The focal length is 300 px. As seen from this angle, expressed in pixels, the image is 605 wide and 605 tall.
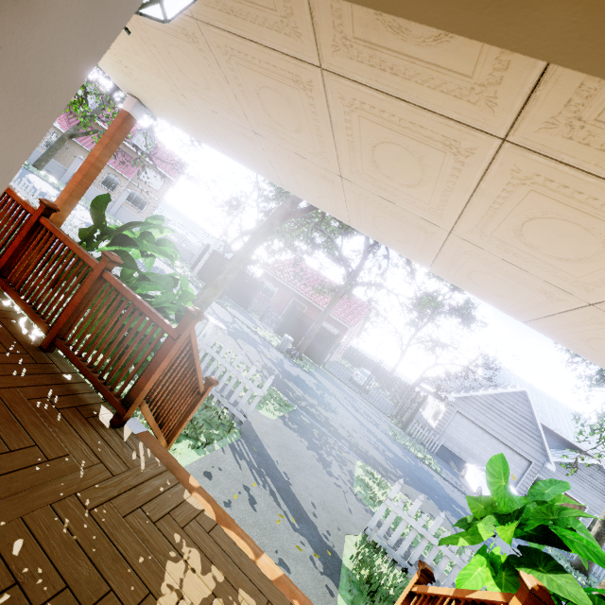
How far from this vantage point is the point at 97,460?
211cm

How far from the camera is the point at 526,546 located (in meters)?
2.37

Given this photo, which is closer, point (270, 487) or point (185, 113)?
point (185, 113)

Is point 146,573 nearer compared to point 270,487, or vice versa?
point 146,573

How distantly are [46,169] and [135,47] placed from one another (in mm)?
27820

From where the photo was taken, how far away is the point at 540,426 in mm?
18766

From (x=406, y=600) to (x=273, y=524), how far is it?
1761 millimetres

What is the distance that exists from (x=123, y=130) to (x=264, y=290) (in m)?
24.8

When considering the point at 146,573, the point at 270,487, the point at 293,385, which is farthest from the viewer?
the point at 293,385

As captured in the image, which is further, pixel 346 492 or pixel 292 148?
pixel 346 492

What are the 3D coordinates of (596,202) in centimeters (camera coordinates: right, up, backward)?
(129, 44, -132)

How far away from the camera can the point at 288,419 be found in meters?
8.13

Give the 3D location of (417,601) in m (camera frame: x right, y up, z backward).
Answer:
(1.01, -2.63, -2.66)

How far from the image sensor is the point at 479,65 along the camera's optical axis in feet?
3.69

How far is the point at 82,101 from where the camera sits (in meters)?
10.4

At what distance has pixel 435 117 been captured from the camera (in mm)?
1452

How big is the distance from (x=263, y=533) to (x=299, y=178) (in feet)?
13.6

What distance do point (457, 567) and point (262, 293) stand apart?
77.5 ft

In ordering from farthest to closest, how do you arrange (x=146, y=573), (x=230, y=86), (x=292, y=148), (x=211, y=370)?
(x=211, y=370)
(x=292, y=148)
(x=230, y=86)
(x=146, y=573)

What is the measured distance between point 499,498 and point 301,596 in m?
1.87

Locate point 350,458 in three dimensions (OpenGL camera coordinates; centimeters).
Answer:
(135, -443, -857)

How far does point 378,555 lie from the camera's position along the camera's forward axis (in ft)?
14.6

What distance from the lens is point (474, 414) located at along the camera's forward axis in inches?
785
